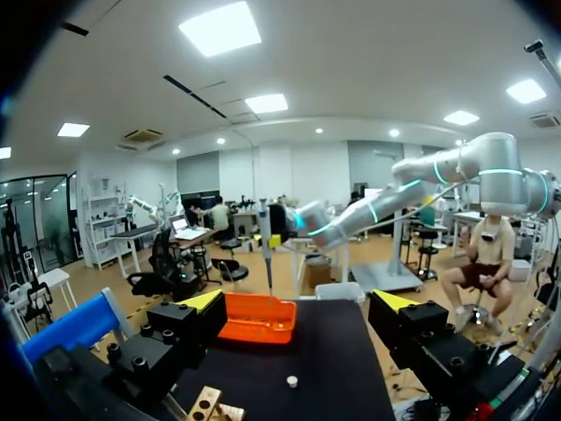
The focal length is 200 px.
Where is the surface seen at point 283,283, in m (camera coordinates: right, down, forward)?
(0.028, 0.957, 2.488)

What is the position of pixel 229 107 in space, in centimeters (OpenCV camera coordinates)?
(-88.0, -171.5, 292.3)

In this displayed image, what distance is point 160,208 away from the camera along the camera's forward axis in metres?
2.921

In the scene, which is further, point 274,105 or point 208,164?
point 208,164

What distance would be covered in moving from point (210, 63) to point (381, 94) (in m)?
2.429

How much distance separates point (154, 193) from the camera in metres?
4.986

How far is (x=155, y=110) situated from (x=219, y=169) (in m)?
2.998

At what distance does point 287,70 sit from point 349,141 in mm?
3593

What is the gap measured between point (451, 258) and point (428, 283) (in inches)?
48.40

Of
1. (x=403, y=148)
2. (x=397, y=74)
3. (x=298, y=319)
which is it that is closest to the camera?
(x=298, y=319)

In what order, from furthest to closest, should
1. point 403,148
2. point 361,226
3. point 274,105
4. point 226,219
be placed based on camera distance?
point 403,148 → point 226,219 → point 274,105 → point 361,226

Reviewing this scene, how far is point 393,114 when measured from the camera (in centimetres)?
307.9

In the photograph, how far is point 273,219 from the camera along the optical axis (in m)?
0.558

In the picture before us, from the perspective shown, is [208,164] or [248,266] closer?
[248,266]

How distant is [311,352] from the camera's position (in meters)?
0.428

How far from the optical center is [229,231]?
15.098ft

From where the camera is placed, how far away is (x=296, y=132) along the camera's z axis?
433.3cm

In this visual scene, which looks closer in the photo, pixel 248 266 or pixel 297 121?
pixel 248 266

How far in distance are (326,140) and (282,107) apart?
2.389 metres

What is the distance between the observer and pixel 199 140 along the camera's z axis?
13.631 feet

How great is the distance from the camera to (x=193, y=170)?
211.74 inches

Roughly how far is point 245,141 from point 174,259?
147.84 inches

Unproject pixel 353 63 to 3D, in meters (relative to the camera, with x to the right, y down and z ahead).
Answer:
(0.786, -1.707, 1.705)
